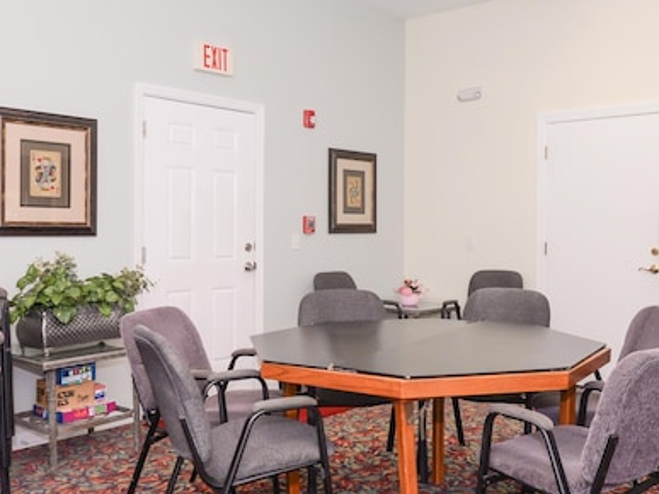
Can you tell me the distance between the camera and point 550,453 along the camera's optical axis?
6.95 feet

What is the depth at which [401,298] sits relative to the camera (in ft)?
18.5

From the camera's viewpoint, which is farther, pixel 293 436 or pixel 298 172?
pixel 298 172

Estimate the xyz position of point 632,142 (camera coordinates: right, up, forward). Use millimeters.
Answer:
(2316, 802, 5258)

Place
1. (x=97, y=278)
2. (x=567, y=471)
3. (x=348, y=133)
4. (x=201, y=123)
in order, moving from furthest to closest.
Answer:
(x=348, y=133)
(x=201, y=123)
(x=97, y=278)
(x=567, y=471)

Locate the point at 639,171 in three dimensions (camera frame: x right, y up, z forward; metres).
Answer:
(2.35, 0.58, 5.22)

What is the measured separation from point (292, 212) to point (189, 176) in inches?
38.3

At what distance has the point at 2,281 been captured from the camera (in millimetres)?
4154

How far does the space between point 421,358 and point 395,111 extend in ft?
14.1

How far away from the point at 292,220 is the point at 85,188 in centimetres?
172

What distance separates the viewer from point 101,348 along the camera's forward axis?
409 cm

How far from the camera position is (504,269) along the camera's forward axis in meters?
5.99

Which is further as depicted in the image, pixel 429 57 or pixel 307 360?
pixel 429 57

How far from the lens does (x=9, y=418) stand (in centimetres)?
357

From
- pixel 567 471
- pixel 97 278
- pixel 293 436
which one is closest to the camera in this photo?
pixel 567 471

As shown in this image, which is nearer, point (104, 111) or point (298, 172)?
point (104, 111)

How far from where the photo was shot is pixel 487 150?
20.2 feet

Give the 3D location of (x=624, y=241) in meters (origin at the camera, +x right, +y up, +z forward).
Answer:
(2.27, 0.05, 5.30)

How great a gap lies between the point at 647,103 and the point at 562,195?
96cm

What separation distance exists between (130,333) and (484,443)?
1460 millimetres

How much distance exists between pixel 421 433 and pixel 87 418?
6.12ft

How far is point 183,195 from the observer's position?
5.03 m

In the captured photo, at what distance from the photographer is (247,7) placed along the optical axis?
17.6 ft
